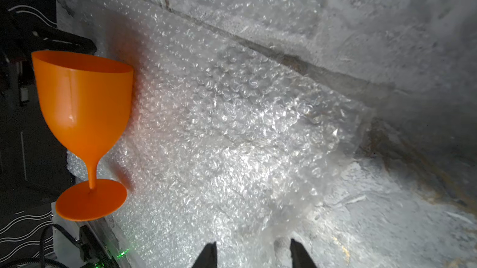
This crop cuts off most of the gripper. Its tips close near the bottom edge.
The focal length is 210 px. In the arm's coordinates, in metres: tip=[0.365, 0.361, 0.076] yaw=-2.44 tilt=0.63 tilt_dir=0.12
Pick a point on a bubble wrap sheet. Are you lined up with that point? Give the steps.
Bubble wrap sheet: at (238, 136)
Where the gripper would land if it went straight down: (303, 204)
Error right in the image ≈ -0.055 m
Error up in the image ≈ 0.043 m
Image right, in the arm's axes = (cos(yaw), sin(yaw)) = (cos(-2.44), sin(-2.44)) = (-0.764, -0.645)
Image up, in the arm's axes = (-sin(yaw), cos(yaw)) = (0.645, -0.764)
Move = error right × image right + error up × image up = -0.055 × (-0.764, -0.645) + 0.043 × (0.645, -0.764) = (0.070, 0.003) m
Goal = tip + move = (0.365, 0.361) + (0.070, 0.003) = (0.435, 0.364) m
Length of the move = √(0.070² + 0.003²) = 0.070 m
Lined up (within 0.02 m)? 0.070 ≥ 0.02, so no
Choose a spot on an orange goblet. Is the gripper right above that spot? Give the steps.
Orange goblet: at (84, 85)
Where the gripper would land if it went straight down: (303, 204)
Error right in the image ≈ -0.198 m
Error up in the image ≈ 0.083 m
Image right, in the arm's axes = (cos(yaw), sin(yaw)) = (cos(-2.44), sin(-2.44)) = (-0.764, -0.645)
Image up, in the arm's axes = (-sin(yaw), cos(yaw)) = (0.645, -0.764)
Move = error right × image right + error up × image up = -0.198 × (-0.764, -0.645) + 0.083 × (0.645, -0.764) = (0.205, 0.064) m
Goal = tip + move = (0.365, 0.361) + (0.205, 0.064) = (0.570, 0.425) m
Length of the move = √(0.205² + 0.064²) = 0.215 m
Lined up (within 0.02 m)? 0.215 ≥ 0.02, so no
